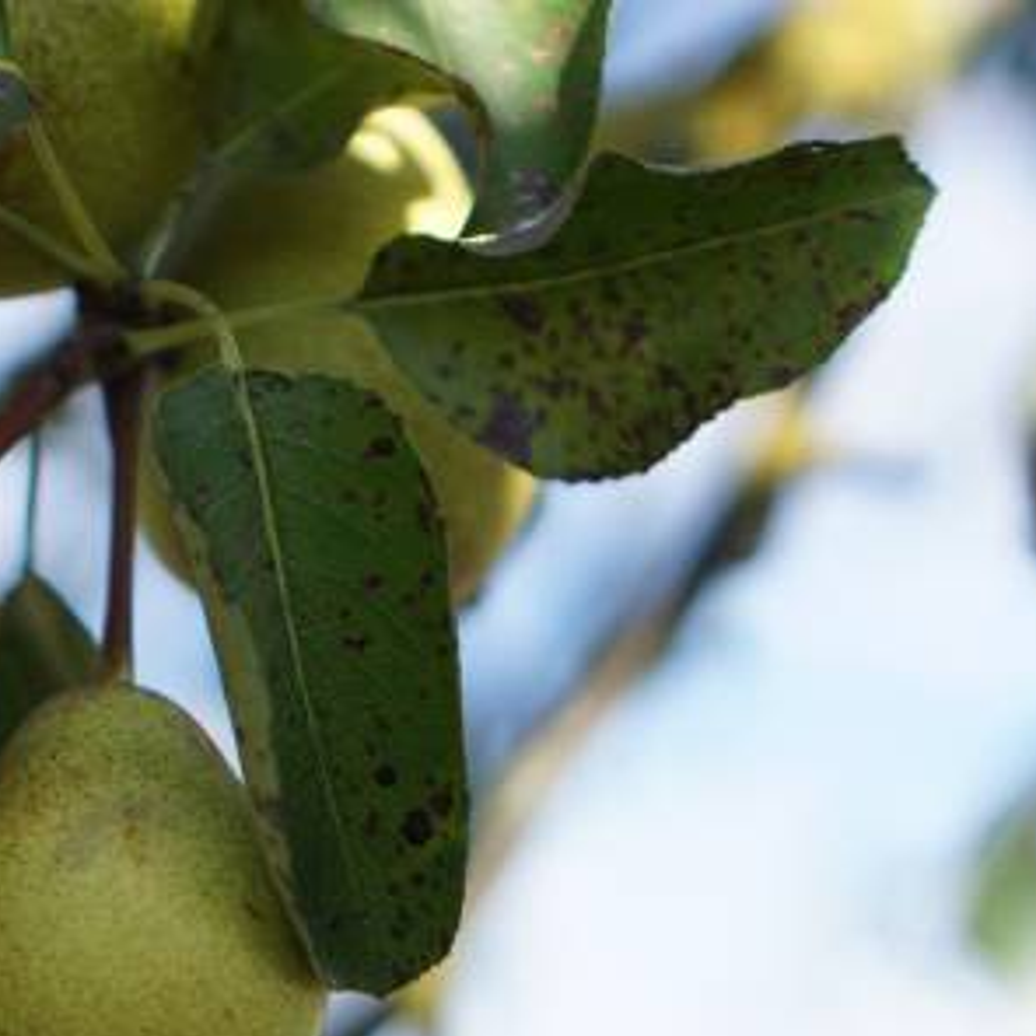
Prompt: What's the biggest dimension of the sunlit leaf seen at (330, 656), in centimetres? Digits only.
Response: 6.4

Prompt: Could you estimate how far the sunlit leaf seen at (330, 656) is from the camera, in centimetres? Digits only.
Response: 46.8

